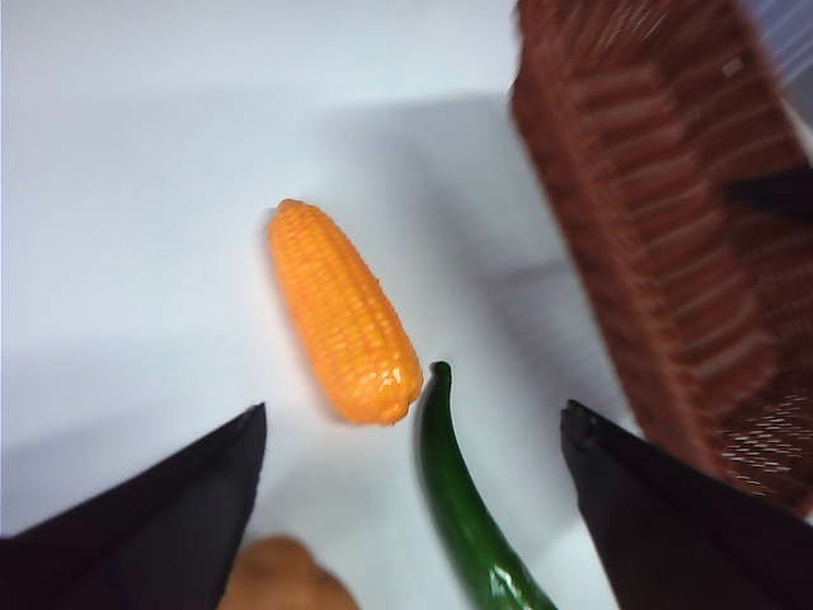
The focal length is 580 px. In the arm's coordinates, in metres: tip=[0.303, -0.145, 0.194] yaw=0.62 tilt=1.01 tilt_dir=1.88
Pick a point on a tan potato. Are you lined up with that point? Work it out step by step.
Tan potato: at (275, 572)
Going straight down, the gripper lands at: (280, 530)
Gap right in the picture ≈ -0.003 m
Gap up in the picture ≈ -0.016 m
Picture right, in the arm's axes = (cos(yaw), sin(yaw)) = (cos(0.62), sin(0.62)) = (0.814, 0.581)
Picture up, in the arm's axes = (-sin(yaw), cos(yaw)) = (-0.581, 0.814)
Move = gap right * picture right + gap up * picture up = -0.003 * (0.814, 0.581) + (-0.016) * (-0.581, 0.814) = (0.007, -0.015) m
New position = tip + move = (0.303, -0.145) + (0.007, -0.015) = (0.310, -0.160) m
Distance to move = sqrt(0.007^2 + (-0.015)^2) = 0.017 m
Lined up (within 0.02 m)? 0.017 < 0.02, so yes
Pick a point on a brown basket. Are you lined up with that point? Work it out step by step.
Brown basket: at (648, 107)
Going straight down, the gripper lands at: (280, 530)
Gap right in the picture ≈ 0.177 m
Gap up in the picture ≈ 0.251 m
Picture right, in the arm's axes = (cos(yaw), sin(yaw)) = (cos(0.62), sin(0.62)) = (0.814, 0.581)
Picture up, in the arm's axes = (-sin(yaw), cos(yaw)) = (-0.581, 0.814)
Move = gap right * picture right + gap up * picture up = 0.177 * (0.814, 0.581) + 0.251 * (-0.581, 0.814) = (-0.002, 0.307) m
New position = tip + move = (0.303, -0.145) + (-0.002, 0.307) = (0.301, 0.162) m
Distance to move = sqrt((-0.002)^2 + 0.307^2) = 0.307 m
Lined up (within 0.02 m)? 0.307 >= 0.02, so no
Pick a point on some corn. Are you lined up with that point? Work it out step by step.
Corn: at (365, 365)
Going straight down, the gripper lands at: (280, 530)
Gap right in the picture ≈ 0.028 m
Gap up in the picture ≈ 0.075 m
Picture right, in the arm's axes = (cos(yaw), sin(yaw)) = (cos(0.62), sin(0.62)) = (0.814, 0.581)
Picture up, in the arm's axes = (-sin(yaw), cos(yaw)) = (-0.581, 0.814)
Move = gap right * picture right + gap up * picture up = 0.028 * (0.814, 0.581) + 0.075 * (-0.581, 0.814) = (-0.021, 0.077) m
New position = tip + move = (0.303, -0.145) + (-0.021, 0.077) = (0.282, -0.068) m
Distance to move = sqrt((-0.021)^2 + 0.077^2) = 0.080 m
Lined up (within 0.02 m)? 0.080 >= 0.02, so no
